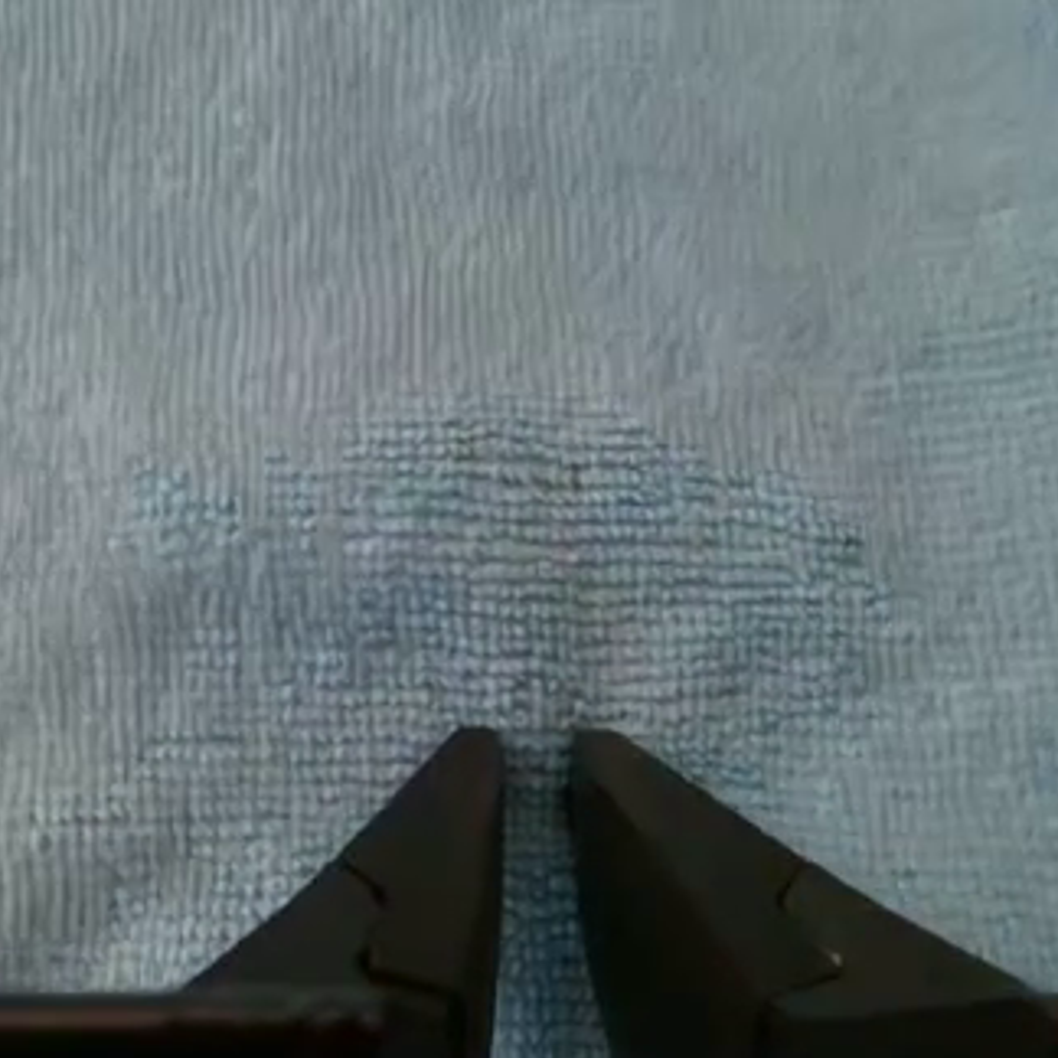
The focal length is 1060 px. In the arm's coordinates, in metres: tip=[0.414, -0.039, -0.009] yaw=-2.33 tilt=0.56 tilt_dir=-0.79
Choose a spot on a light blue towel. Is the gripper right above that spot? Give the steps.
Light blue towel: pixel (125, 403)
Spot straight below the gripper: (544, 784)
Gap right in the image ≈ -0.050 m
Gap up in the image ≈ 0.045 m
Image right, in the arm's axes = (cos(yaw), sin(yaw)) = (cos(-2.33), sin(-2.33)) = (-0.688, -0.725)
Image up, in the arm's axes = (-sin(yaw), cos(yaw)) = (0.725, -0.688)
Move = gap right × image right + gap up × image up = -0.050 × (-0.688, -0.725) + 0.045 × (0.725, -0.688) = (0.067, 0.005) m
Goal = tip + move = (0.414, -0.039) + (0.067, 0.005) = (0.481, -0.034) m
Distance to move = √(0.067² + 0.005²) = 0.067 m
Lined up (within 0.02 m)? 0.067 ≥ 0.02, so no
